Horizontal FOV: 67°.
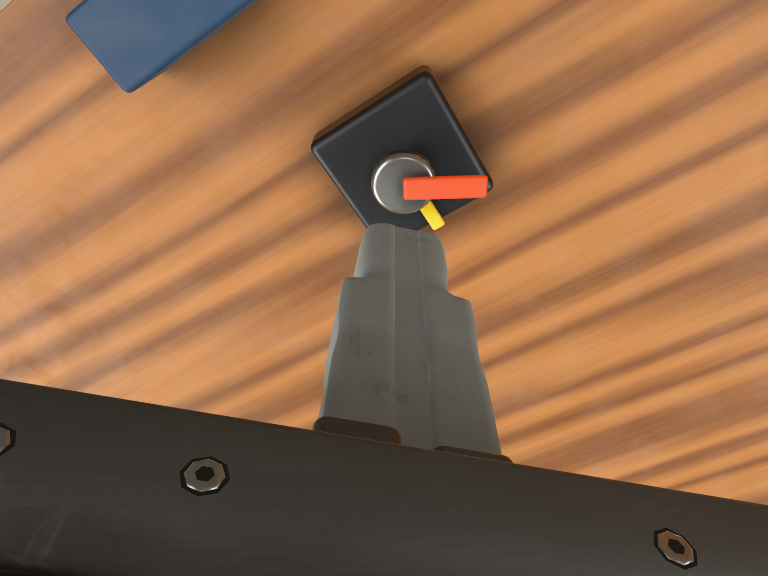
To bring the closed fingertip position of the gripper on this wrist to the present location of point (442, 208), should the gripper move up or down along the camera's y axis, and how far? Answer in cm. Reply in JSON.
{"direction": "up", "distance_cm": 4.9}

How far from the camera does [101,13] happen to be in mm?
319

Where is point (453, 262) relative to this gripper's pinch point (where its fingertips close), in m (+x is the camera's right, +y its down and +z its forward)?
(0.053, -0.013, 0.315)

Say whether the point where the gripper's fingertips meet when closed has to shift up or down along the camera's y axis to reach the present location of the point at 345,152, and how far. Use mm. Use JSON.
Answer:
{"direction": "up", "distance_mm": 84}

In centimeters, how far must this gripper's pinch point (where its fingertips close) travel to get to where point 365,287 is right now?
3.7

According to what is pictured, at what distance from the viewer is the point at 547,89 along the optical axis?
394mm

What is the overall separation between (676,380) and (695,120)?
9.52 inches

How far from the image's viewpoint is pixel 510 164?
42.3 cm

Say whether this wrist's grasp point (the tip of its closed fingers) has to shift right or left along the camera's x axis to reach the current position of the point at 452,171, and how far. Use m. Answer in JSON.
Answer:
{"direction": "right", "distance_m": 0.043}

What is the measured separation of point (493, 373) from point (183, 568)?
496 millimetres

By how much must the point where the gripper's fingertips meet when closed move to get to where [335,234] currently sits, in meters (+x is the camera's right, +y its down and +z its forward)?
(-0.042, -0.035, 0.303)

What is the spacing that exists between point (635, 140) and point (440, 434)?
0.388 metres

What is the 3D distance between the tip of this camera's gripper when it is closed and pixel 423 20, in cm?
27.6

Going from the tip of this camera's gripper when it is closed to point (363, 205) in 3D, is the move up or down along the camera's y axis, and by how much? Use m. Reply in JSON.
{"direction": "up", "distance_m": 0.051}

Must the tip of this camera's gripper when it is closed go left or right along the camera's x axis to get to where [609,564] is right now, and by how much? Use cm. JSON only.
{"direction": "right", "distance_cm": 2.0}

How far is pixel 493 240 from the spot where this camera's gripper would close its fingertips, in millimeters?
316

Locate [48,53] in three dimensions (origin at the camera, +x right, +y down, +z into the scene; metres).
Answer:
(-0.224, -0.157, 0.388)

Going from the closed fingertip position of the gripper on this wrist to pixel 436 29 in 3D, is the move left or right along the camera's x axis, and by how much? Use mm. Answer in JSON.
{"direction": "right", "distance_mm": 31}

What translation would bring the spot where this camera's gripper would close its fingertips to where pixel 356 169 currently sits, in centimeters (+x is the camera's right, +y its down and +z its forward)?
(-2.2, -7.4, 24.3)

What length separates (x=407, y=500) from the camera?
0.060 metres
